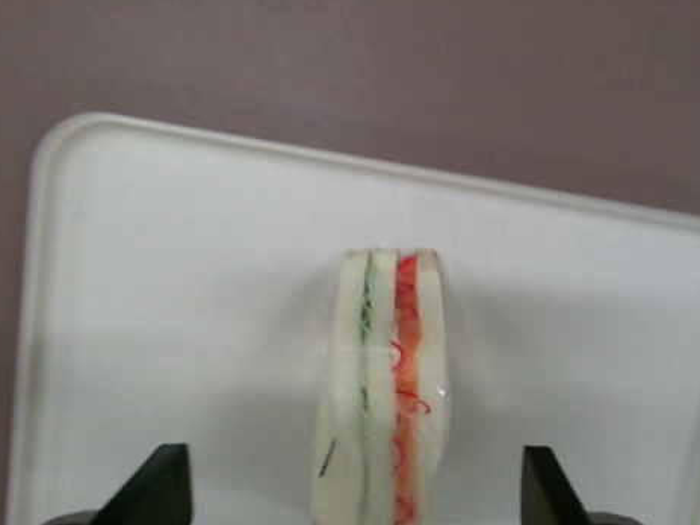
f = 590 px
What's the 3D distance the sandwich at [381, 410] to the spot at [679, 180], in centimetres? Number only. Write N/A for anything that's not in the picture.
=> 20.2
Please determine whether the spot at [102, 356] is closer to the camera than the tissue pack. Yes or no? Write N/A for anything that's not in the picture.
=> N/A
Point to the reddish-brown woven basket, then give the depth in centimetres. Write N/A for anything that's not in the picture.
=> N/A
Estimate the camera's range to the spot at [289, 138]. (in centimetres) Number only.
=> 29.9
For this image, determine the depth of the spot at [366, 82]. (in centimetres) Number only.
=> 29.3
